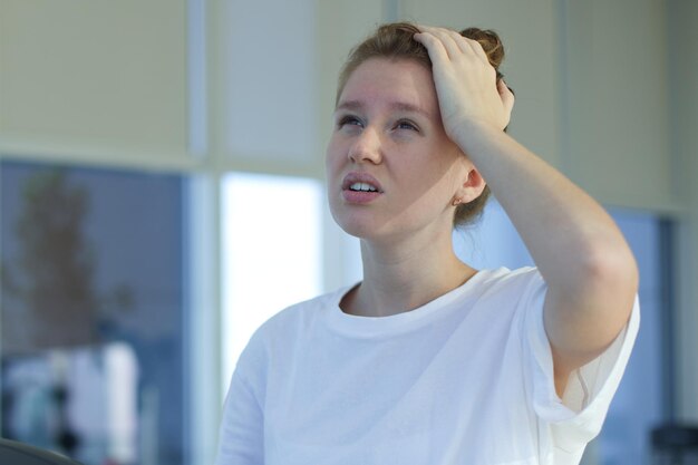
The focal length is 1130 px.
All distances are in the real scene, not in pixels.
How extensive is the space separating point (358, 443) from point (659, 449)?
4.92 metres

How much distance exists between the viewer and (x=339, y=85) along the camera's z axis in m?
1.34

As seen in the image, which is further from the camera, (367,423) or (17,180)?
(17,180)

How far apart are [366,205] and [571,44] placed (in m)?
4.51

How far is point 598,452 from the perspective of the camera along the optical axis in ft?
20.6

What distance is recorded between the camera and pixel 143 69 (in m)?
5.11

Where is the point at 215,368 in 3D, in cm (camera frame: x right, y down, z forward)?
(-67, 68, 562)

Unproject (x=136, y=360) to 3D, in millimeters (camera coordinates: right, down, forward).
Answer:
(-1046, 631, 5539)

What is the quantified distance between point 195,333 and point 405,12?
271 centimetres

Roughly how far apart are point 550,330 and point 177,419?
15.9 ft

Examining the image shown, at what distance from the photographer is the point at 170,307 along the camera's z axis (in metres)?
5.69

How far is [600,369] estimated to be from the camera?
1.04 m

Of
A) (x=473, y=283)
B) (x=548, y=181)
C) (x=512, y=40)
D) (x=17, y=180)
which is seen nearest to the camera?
(x=548, y=181)

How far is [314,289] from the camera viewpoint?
19.4ft

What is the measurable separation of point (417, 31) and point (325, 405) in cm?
43

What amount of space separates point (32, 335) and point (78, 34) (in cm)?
138

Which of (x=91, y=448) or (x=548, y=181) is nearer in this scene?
(x=548, y=181)

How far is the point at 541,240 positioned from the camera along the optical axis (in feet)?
3.35

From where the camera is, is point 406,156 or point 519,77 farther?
point 519,77

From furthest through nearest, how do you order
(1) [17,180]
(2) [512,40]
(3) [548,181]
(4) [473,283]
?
(1) [17,180] → (2) [512,40] → (4) [473,283] → (3) [548,181]

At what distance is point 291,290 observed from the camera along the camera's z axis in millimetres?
5848

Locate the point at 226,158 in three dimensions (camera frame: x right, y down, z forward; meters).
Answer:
(-0.60, -0.36, 5.54)

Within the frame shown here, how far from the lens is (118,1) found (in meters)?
5.01
